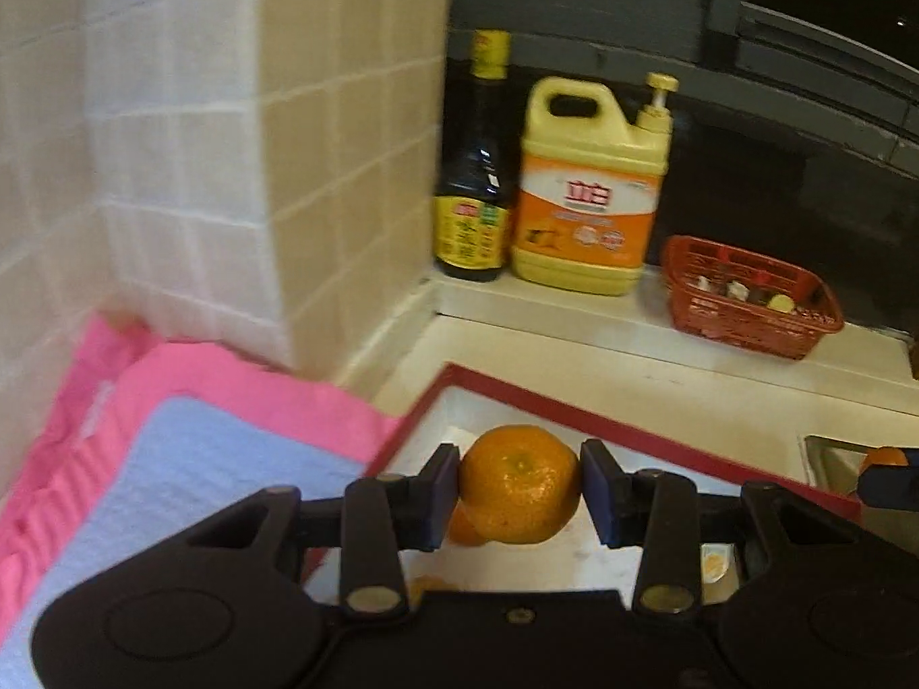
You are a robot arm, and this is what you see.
**Between the pink cloth at (x=201, y=381) and the image centre, which has the smaller pixel x-coordinate, the centre or the object?**
the object

**For someone behind the camera facing the same way, is the pink cloth at (x=201, y=381) on their right-hand side?**
no

**If someone denied that the tangerine at (x=520, y=482) is nearer the camera than the dark sauce bottle at (x=475, y=185), would they be right or wrong?**
wrong

**To turn away from the pale blue towel at (x=181, y=489), should the wrist camera pan left or right?**
right

